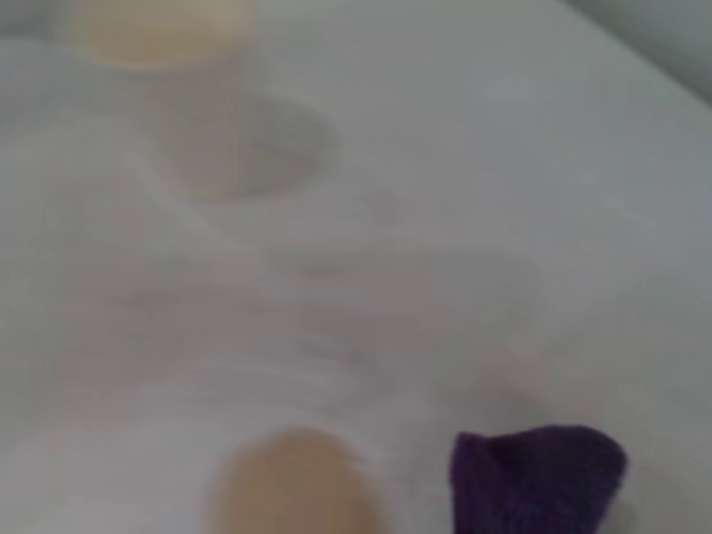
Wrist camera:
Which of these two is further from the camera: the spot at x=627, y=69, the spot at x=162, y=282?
The spot at x=627, y=69.
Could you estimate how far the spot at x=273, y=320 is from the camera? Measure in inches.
13.1 inches.
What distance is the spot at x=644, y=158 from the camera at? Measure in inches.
15.1 inches.
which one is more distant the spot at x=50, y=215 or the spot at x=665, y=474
The spot at x=50, y=215.
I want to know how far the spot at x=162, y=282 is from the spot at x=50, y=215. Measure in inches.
3.0 inches.
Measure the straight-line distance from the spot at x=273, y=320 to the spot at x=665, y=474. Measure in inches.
7.2 inches.
